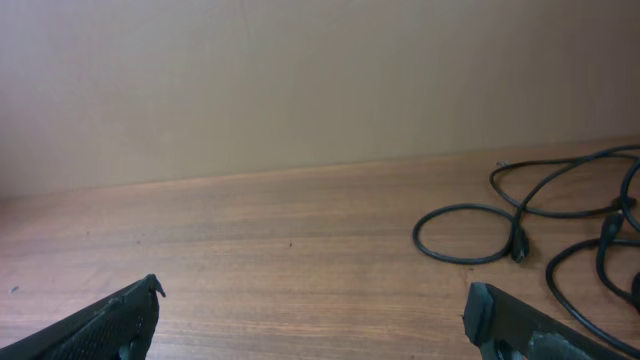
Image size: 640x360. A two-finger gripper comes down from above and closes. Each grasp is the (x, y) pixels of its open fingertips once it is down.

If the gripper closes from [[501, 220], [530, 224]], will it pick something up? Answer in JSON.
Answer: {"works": true}

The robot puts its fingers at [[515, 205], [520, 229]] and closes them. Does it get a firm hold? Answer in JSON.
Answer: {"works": false, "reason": "finger_hits_object"}

